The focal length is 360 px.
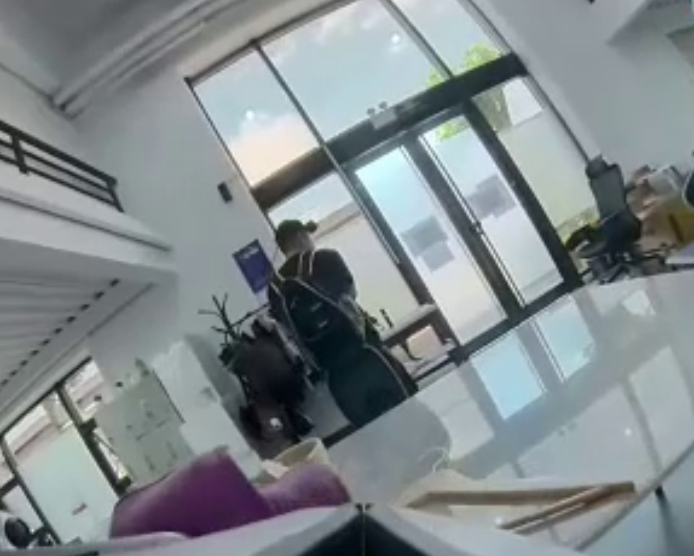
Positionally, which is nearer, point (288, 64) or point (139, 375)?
point (139, 375)

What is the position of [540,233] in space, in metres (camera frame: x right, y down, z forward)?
(2.170, -0.546, 3.853)

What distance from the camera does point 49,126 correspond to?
3265mm

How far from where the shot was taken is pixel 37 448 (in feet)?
12.44

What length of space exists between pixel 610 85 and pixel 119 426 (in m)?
6.61

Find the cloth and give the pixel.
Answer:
(197, 496)

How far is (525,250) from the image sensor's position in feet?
12.66

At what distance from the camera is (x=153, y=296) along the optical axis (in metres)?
3.66

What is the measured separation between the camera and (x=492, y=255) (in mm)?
3852

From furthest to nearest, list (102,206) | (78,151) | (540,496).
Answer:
(78,151) → (102,206) → (540,496)

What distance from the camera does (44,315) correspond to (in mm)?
3112

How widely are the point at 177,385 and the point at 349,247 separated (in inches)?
86.81

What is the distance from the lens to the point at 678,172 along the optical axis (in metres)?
3.09

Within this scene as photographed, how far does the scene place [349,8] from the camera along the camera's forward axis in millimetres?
4324

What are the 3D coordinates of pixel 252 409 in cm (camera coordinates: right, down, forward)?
(-85.2, 116.1, 307.7)

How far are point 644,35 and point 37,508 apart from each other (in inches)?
415.18

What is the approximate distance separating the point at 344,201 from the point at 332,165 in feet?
1.43

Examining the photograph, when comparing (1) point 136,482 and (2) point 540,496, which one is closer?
(2) point 540,496
